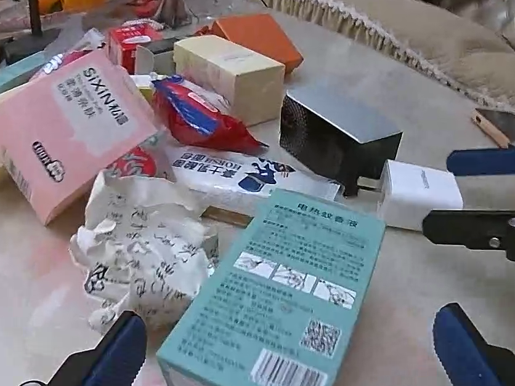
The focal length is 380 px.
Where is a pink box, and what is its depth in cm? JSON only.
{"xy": [73, 135], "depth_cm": 16.1}
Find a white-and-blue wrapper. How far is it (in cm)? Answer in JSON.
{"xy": [240, 178], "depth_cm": 19.6}
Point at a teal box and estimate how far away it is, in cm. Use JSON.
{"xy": [277, 307], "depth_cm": 10.6}
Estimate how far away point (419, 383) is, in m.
0.141
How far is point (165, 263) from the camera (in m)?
0.126
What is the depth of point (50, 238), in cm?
17.7
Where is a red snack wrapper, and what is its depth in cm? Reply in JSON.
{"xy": [197, 117], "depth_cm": 20.0}
